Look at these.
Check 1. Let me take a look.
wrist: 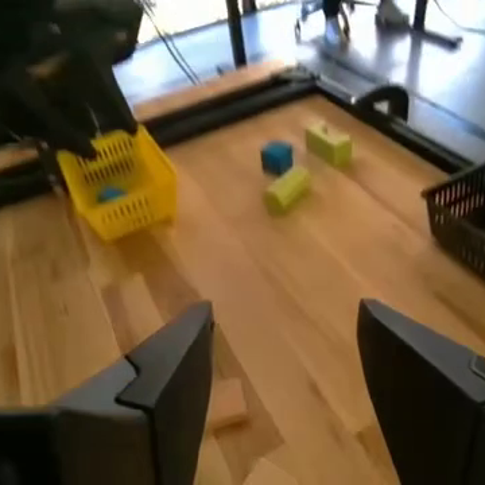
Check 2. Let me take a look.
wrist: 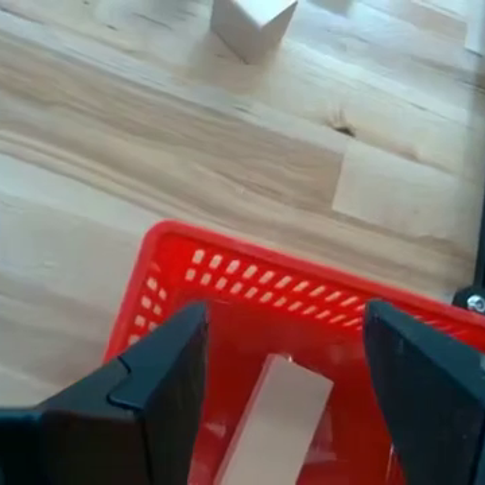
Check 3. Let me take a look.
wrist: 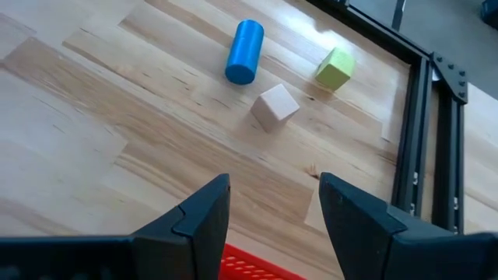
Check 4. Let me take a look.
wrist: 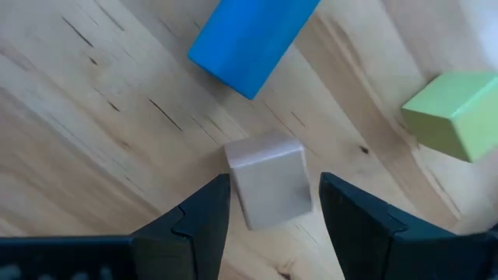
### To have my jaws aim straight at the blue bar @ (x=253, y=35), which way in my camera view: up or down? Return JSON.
{"result": "up"}

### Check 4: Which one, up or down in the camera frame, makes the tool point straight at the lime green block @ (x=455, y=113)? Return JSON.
{"result": "up"}

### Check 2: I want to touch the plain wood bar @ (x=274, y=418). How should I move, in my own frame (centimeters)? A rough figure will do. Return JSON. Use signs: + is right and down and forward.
{"right_cm": 0, "down_cm": 8, "forward_cm": 5}

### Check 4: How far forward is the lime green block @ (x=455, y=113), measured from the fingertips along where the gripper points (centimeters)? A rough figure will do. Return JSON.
{"result_cm": 1}

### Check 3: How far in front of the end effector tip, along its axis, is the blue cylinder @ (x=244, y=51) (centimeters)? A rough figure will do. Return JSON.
{"result_cm": 16}

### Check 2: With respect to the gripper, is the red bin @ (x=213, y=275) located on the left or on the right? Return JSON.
{"result": "left"}

